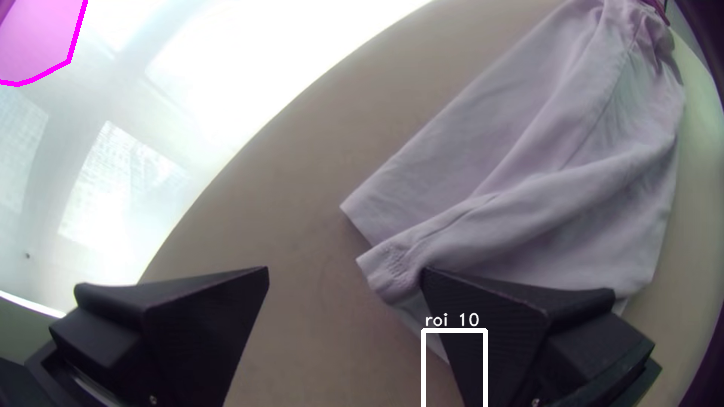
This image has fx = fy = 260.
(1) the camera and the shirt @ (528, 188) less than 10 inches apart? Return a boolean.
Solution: True
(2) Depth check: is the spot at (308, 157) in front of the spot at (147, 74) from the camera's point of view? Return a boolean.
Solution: True
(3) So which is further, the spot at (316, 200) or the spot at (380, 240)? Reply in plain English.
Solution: The spot at (316, 200), I'd say.
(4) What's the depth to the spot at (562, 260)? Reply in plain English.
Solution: Estimated at 4.0 inches.
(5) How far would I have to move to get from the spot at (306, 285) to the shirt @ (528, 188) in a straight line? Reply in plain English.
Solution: They're about 6.1 inches apart.
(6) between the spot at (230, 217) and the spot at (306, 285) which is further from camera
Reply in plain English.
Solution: The spot at (230, 217) lies farther out.
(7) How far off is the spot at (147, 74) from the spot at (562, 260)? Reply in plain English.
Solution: Somewhere around 19.2 inches.
